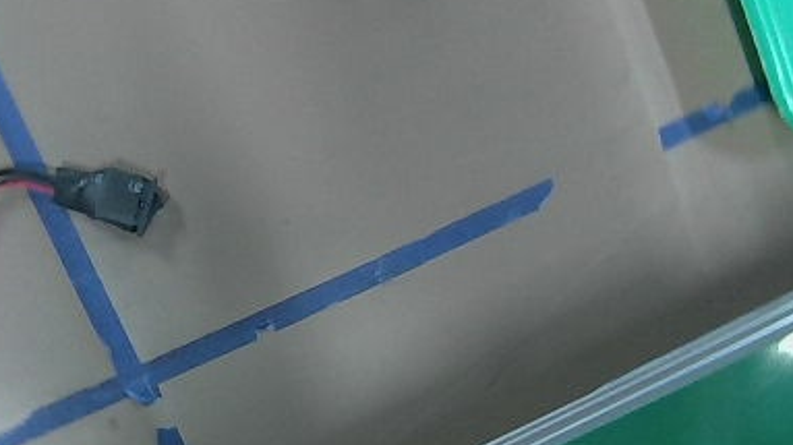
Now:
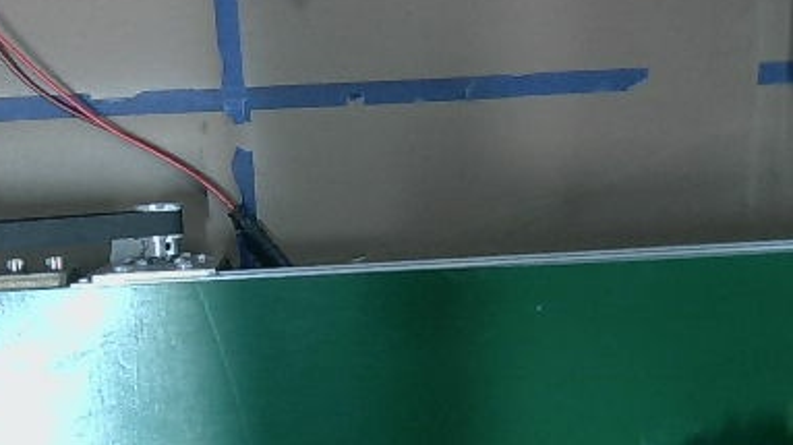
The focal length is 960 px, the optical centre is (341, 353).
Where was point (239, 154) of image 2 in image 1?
[162, 435]
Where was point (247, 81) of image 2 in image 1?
[142, 356]
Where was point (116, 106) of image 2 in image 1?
[9, 438]
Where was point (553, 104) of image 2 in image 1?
[470, 252]
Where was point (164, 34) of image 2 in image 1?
[33, 343]
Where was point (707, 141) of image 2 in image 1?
[638, 227]
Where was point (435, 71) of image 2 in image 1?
[336, 267]
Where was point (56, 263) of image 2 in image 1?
out of view
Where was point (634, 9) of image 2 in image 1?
[513, 126]
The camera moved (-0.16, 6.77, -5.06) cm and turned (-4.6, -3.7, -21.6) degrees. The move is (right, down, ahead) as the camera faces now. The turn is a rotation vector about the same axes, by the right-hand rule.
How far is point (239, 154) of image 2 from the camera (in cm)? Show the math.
Same point in image 1: (162, 435)
Lens distortion: small
Corrected for the turn = (162, 435) rotated by (4.6, 3.7, 21.6) degrees = (221, 300)
Shift in y = 300 - 154 = 146 px
Pixels from centre = 300 - 353 = -53 px
Depth = (focal length × move down - pixels from centre × move ahead) / shift = (960 × 6.77 - (-53) × (-5.06)) / 146 = (6499.2 - 268.18) / 146 = 6231.02 / 146 = 42.7 cm
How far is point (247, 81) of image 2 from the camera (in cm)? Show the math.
Same point in image 1: (142, 356)
Lens distortion: small
Corrected for the turn = (142, 356) rotated by (4.6, 3.7, 21.6) degrees = (231, 219)
Shift in y = 219 - 81 = 138 px
Pixels from centre = 219 - 353 = -134 px
Depth = (focal length × move down - pixels from centre × move ahead) / shift = (960 × 6.77 - (-134) × (-5.06)) / 138 = (6499.2 - 678.04) / 138 = 5821.16 / 138 = 42.2 cm
